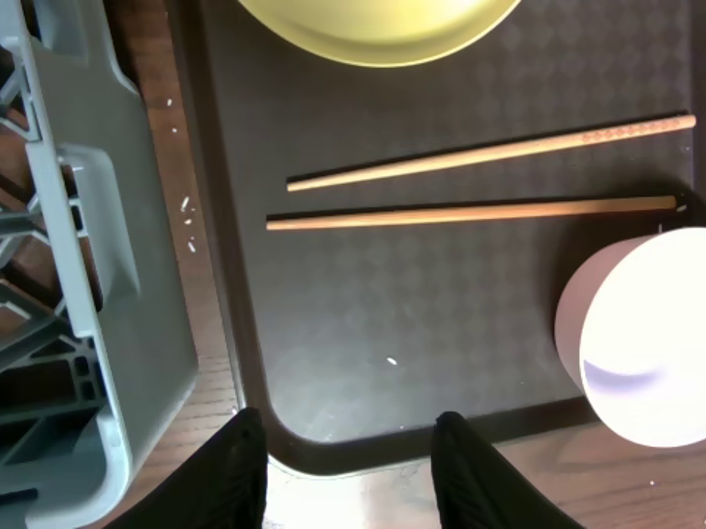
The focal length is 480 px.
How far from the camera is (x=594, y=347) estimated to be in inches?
11.52

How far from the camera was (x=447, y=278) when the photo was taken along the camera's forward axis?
0.905 ft

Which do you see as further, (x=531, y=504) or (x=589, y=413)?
(x=589, y=413)

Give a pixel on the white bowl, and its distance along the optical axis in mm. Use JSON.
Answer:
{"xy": [678, 338], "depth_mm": 294}

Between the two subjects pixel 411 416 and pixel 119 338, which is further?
pixel 411 416

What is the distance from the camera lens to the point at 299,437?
0.28 meters

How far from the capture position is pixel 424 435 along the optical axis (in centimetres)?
28.8

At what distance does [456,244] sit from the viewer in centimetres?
27.4

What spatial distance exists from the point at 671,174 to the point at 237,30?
10.31 inches

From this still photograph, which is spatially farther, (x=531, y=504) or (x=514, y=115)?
(x=514, y=115)

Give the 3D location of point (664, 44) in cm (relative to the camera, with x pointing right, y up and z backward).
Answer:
(17.9, 12.7, -27.4)

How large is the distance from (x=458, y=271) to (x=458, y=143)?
0.07 metres

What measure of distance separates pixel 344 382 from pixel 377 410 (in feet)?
0.09

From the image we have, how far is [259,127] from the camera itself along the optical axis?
25.0 centimetres

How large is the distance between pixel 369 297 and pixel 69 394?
6.57 inches

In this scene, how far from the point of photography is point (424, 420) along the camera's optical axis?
287mm

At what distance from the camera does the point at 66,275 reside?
15.5 cm

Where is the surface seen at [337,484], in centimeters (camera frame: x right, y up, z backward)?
(-0.9, -13.4, -28.9)
